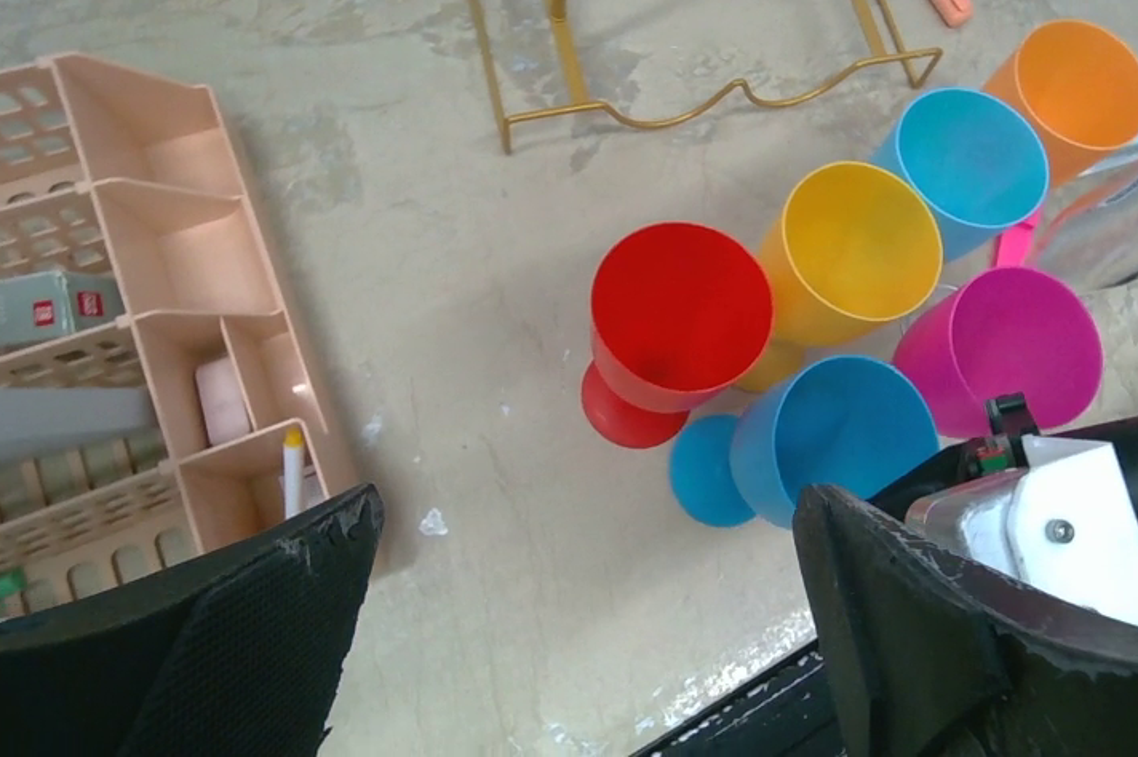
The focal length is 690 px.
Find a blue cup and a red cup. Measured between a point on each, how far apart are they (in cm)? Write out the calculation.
Blue cup: pixel (964, 150), depth ≈ 39.0 cm
Red cup: pixel (681, 301), depth ≈ 36.8 cm
Gap in the image plane ≈ 18.6 cm
Depth gap = 39.0 - 36.8 = 2.2 cm
Straight-line distance = √(gap in the image plane² + depth gap²) = √(18.6² + 2.2²) = 18.7 cm
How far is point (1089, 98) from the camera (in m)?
0.405
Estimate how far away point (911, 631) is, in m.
0.100
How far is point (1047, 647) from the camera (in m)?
0.068
